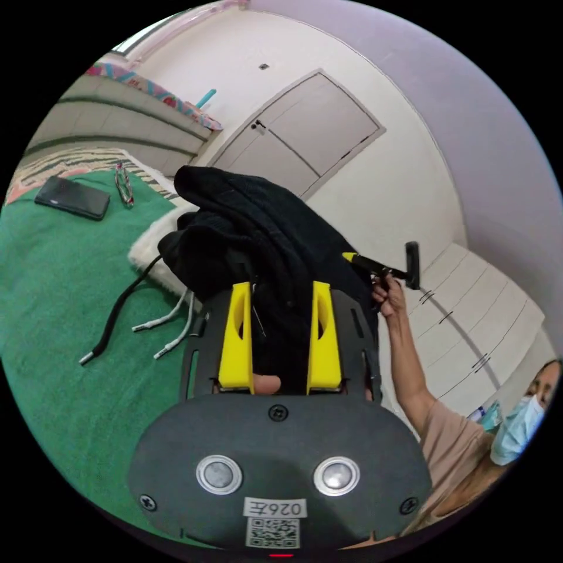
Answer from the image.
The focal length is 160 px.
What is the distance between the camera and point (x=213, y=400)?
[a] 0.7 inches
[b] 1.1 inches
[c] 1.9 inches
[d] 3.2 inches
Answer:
c
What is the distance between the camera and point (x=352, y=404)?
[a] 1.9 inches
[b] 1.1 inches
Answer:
a
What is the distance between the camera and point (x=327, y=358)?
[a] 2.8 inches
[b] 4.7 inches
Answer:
a
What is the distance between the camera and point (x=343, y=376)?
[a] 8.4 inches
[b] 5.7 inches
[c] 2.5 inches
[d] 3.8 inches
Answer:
c
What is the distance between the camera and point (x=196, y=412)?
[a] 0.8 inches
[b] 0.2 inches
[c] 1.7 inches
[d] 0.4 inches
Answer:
c
